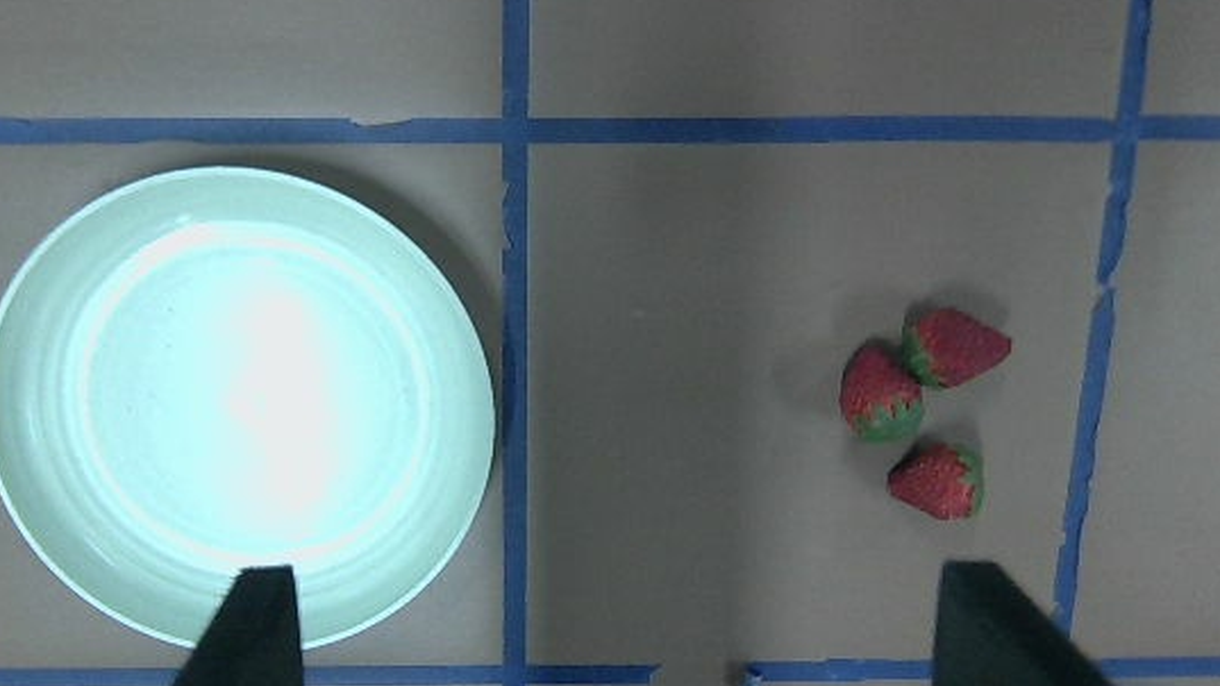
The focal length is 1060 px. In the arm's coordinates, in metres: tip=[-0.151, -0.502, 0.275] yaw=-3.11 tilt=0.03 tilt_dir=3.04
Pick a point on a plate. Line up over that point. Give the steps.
Plate: at (235, 375)
Spot straight below the gripper: (560, 297)
Gap right in the picture ≈ -0.131 m
Gap up in the picture ≈ -0.028 m
Picture right, in the arm's axes = (cos(yaw), sin(yaw)) = (cos(-3.11), sin(-3.11)) = (-1.000, -0.032)
Picture up, in the arm's axes = (-sin(yaw), cos(yaw)) = (0.032, -1.000)
Move = gap right · picture right + gap up · picture up = -0.131 · (-1.000, -0.032) + (-0.028) · (0.032, -1.000) = (0.130, 0.032) m
New position = tip + move = (-0.151, -0.502) + (0.130, 0.032) = (-0.021, -0.470) m
Distance to move = √(0.130² + 0.032²) = 0.134 m
Lined up before the move (within 0.02 m)? 0.134 ≥ 0.02, so no
